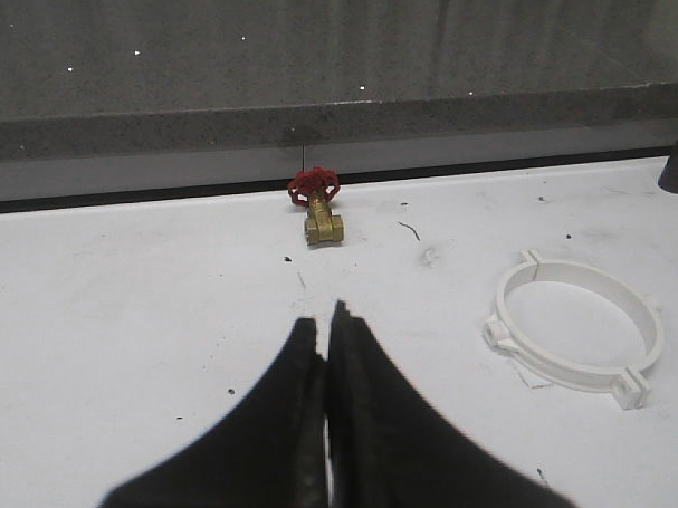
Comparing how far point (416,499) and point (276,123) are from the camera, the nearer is point (416,499).
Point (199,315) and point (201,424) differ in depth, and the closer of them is point (201,424).
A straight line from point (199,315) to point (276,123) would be 203 millimetres long.
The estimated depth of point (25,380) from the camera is 384 millimetres.
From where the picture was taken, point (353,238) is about 521 millimetres away.
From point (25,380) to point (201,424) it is 132 millimetres.
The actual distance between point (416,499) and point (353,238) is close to 462 millimetres.
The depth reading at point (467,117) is 563 millimetres.
